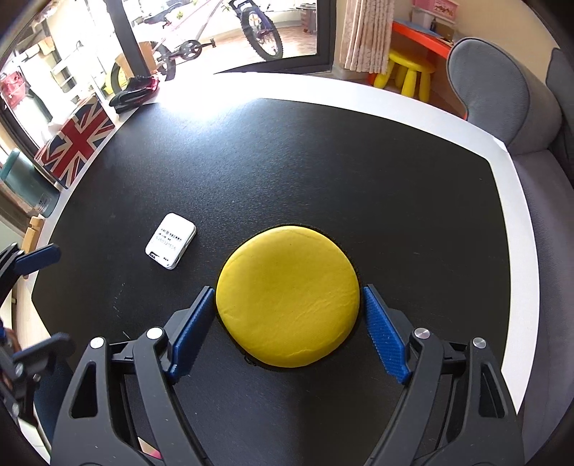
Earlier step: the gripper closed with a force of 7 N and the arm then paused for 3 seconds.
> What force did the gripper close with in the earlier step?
7 N
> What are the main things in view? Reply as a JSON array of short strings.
["round yellow object", "black table top with a white edge", "small white rectangular item", "gripper fingers", "Union Jack patterned item", "bottle", "bicycle", "stool", "grey seat", "curtain"]
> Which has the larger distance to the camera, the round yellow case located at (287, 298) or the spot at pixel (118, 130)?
spot at pixel (118, 130)
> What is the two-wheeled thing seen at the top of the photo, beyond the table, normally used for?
It is a bicycle, which is used for riding from place to place.
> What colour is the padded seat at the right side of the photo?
The padded seat is grey.
